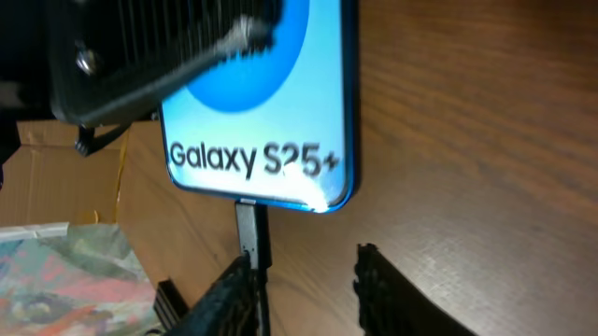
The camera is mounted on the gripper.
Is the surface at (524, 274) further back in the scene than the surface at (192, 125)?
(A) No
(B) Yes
B

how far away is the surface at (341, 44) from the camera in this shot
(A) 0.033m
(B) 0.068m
B

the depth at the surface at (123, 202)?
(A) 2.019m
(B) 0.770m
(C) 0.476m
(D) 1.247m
B

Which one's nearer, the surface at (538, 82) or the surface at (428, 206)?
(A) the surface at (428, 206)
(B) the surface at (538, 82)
B

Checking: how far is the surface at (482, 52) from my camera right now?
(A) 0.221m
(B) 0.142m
A

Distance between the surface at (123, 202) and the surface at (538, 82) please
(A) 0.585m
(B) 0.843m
B

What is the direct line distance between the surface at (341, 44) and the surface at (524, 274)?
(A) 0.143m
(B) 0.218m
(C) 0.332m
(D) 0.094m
B

